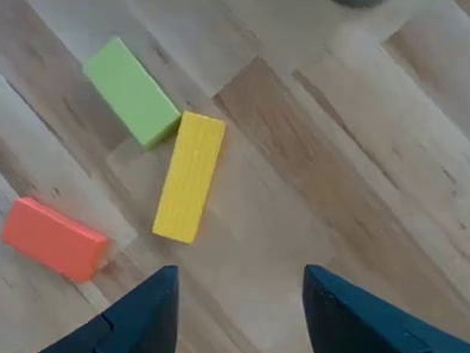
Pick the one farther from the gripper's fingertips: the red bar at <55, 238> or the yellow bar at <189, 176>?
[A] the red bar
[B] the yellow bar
A
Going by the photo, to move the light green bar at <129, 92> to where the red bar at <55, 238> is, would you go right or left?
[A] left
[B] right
A
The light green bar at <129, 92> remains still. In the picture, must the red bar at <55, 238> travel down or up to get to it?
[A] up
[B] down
A
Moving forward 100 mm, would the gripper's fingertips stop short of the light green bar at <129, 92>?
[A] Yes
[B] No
A
